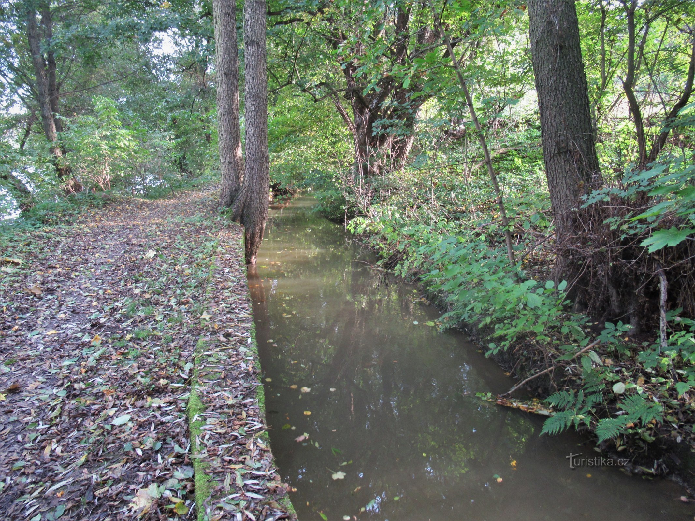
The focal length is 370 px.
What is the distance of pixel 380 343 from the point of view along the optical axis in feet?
16.8

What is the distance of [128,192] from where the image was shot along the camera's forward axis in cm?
1378

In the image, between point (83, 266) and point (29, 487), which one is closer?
point (29, 487)

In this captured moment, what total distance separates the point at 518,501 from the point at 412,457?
830mm

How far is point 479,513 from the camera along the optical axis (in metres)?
2.67

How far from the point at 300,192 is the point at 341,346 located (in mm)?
17764

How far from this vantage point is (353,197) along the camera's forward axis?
10.1 metres

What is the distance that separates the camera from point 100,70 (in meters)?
18.7

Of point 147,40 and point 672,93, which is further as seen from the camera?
point 147,40

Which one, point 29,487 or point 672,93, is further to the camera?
point 672,93

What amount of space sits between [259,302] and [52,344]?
3265 mm

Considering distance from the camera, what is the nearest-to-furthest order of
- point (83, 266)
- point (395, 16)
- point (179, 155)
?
1. point (83, 266)
2. point (395, 16)
3. point (179, 155)

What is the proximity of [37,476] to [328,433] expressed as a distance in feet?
6.84

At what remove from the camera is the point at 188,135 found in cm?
2162

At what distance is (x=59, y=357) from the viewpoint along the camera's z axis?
127 inches

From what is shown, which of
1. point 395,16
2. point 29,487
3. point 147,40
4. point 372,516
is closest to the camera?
point 29,487

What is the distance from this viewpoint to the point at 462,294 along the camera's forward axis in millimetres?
3225

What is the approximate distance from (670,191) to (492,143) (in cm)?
703

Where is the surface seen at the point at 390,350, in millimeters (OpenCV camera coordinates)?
(568, 1191, 4941)

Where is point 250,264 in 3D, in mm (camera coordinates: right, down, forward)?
(-2188, 99, 8398)

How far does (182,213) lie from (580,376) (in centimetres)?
987

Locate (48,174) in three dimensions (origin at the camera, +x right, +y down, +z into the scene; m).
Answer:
(-8.46, -2.43, 10.56)

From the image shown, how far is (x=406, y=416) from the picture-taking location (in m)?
3.69
